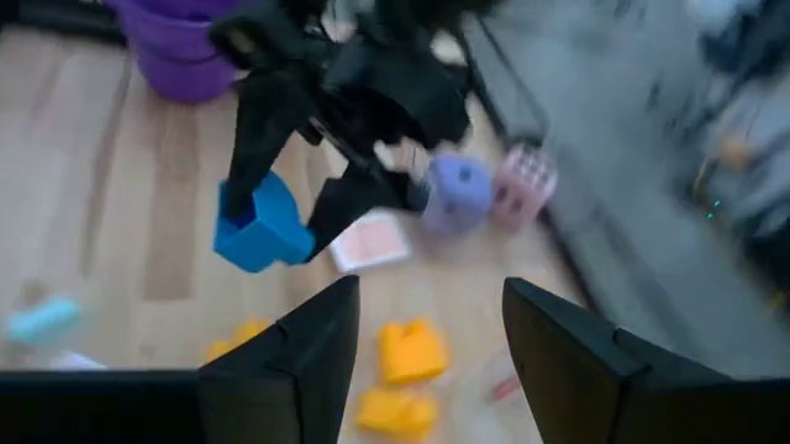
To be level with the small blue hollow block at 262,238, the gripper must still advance 10.2 cm.
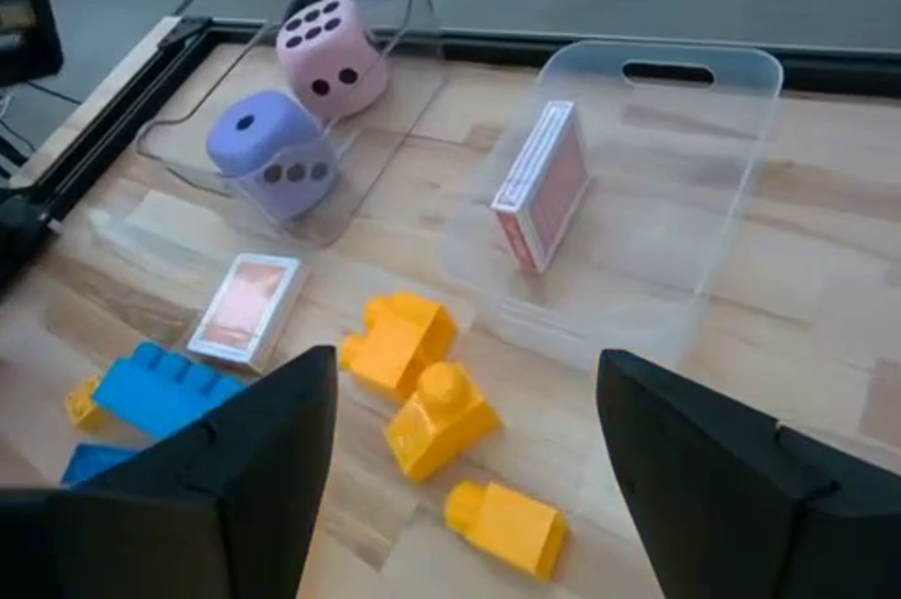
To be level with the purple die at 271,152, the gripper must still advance 37.6 cm.
